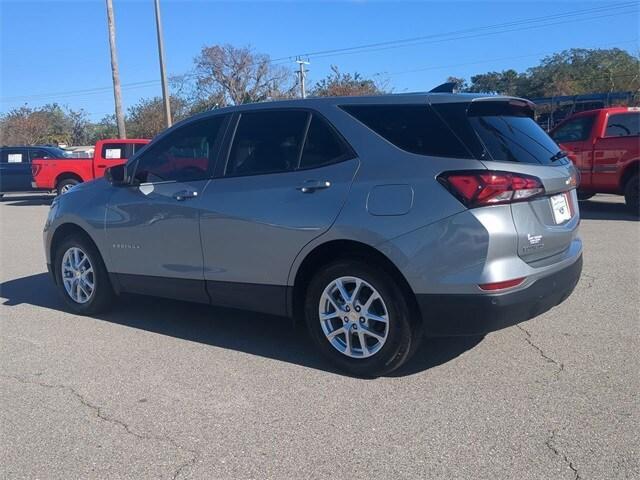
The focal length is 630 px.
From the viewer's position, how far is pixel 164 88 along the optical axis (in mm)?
23844

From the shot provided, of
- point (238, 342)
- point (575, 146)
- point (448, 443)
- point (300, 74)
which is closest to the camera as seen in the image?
point (448, 443)

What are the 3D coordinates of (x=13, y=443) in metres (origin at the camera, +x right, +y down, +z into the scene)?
(-1.73, 1.15, 3.56)

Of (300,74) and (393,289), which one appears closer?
(393,289)

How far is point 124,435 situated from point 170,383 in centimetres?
74

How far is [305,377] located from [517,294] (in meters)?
1.52

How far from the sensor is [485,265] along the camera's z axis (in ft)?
12.2

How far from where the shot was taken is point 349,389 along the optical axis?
410 cm

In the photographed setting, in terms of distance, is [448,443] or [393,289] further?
[393,289]

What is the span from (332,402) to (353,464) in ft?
2.42

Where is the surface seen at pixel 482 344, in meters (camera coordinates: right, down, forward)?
(1.23, 0.79, 4.78)

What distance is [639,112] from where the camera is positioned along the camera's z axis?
1095cm

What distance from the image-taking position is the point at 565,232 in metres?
4.24

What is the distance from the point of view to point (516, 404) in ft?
12.4

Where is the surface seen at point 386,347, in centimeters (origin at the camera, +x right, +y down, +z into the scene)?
(43, 70, 412)

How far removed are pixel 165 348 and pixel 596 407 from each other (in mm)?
3156

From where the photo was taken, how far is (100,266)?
5801 mm

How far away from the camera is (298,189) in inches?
173

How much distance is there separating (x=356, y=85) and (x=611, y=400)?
4166 centimetres

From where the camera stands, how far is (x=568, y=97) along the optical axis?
27.5m

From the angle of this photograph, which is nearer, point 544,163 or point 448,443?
point 448,443

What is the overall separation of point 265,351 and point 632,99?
2591cm

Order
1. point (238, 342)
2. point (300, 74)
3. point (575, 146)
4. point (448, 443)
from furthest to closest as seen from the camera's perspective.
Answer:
point (300, 74)
point (575, 146)
point (238, 342)
point (448, 443)
